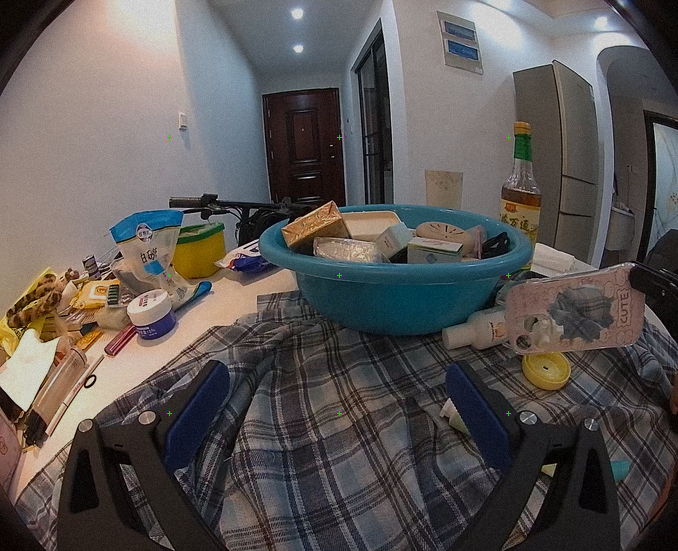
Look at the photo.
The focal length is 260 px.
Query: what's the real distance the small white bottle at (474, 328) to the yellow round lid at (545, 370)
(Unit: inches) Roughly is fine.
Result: 4
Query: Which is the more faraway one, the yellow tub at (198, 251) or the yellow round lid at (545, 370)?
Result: yellow tub
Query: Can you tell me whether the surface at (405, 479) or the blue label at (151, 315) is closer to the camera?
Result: surface at (405, 479)
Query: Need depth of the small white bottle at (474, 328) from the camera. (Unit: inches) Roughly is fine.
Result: 9
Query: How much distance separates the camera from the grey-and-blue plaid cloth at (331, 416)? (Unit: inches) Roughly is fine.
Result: 7
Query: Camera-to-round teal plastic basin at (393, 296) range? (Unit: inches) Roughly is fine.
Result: 8
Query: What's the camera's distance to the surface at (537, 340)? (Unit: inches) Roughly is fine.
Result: 7
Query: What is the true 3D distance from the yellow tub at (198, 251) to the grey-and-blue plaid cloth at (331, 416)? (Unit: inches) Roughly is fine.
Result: 15
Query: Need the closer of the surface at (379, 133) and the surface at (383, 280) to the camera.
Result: surface at (383, 280)
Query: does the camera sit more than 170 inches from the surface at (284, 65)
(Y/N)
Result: N
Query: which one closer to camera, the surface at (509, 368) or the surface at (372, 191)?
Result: surface at (509, 368)
